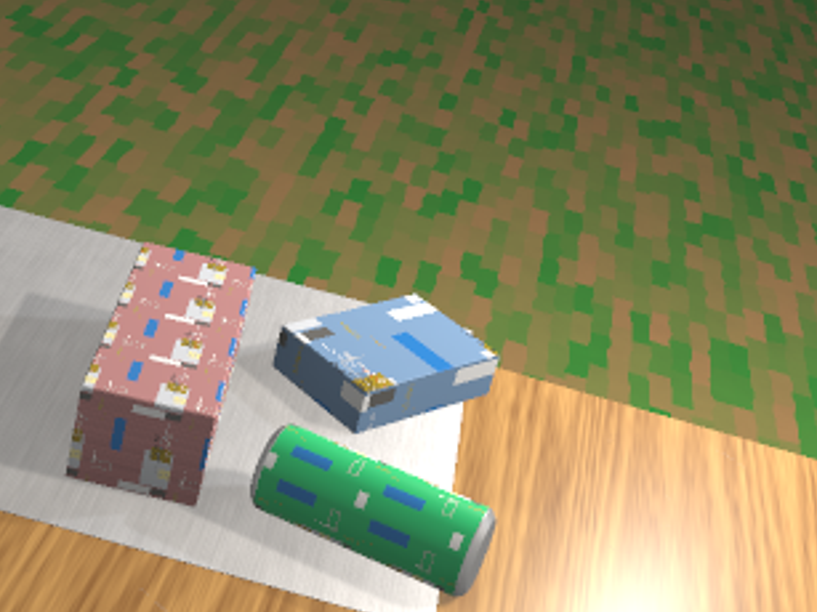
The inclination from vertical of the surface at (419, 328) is 90 deg.
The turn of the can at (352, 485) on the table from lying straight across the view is 20 deg.
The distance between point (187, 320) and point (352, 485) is 16.1 cm.
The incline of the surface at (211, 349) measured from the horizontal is 0 deg.
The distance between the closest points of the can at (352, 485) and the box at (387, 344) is 7.8 cm.
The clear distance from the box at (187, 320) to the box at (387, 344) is 2.5 cm.
